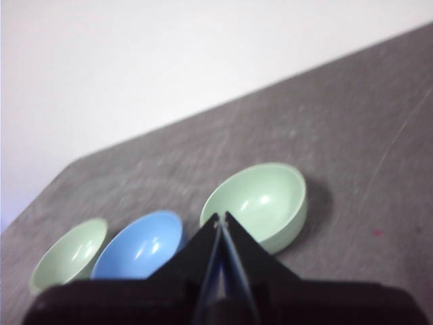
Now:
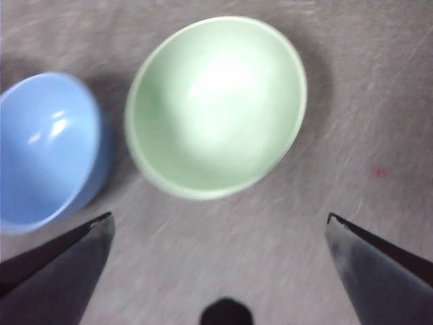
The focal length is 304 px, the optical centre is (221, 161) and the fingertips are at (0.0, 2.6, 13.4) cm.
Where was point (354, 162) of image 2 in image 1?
[358, 231]
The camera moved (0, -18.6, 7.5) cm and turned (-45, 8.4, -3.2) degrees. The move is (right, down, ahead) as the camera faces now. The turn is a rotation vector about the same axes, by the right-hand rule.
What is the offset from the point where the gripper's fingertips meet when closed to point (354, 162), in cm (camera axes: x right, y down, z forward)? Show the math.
Same point in image 1: (358, 231)
Lens distortion: small
Corrected for the turn = (358, 231) rotated by (45, -8.4, 3.2) degrees = (323, -18)
Disparity in y = -18 - 162 = -180 px
Pixels from centre = -18 - 161 = -179 px
Depth = (focal length * move down - pixels from centre * move ahead) / disparity = (304 * (-18.6) - (-179) * 7.5) / (-180) = (-5654.4 - (-1342.5)) / (-180) = -4311.9 / (-180) = 24.0 cm
Right of the camera = (x - centre x) * depth / focal length = (354 - 221) * 24.0 / 304 = 10.5 cm
Down from the camera = (y - centre y) * depth / focal length = (162 - 161) * 24.0 / 304 = 0.1 cm
Offset = (right, down, depth) - fingertips = (10.5, 0.1, 24.0) - (0.0, 2.6, 13.4) = (10.5, -2.5, 10.6) cm
Between the fingers? no
